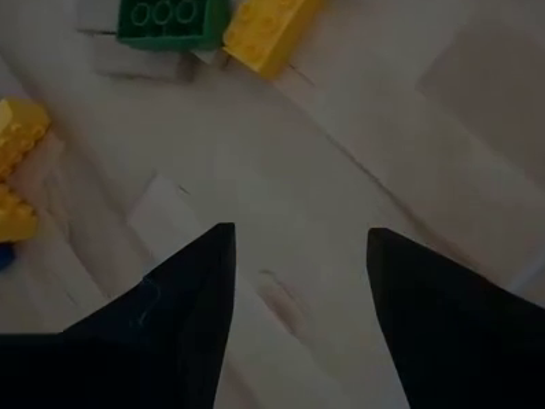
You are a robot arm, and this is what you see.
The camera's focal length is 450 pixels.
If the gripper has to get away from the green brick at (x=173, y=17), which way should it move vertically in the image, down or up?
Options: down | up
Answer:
down
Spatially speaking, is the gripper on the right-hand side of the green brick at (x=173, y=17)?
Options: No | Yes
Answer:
Yes
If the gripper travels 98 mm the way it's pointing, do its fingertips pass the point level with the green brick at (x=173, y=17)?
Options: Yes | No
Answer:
No
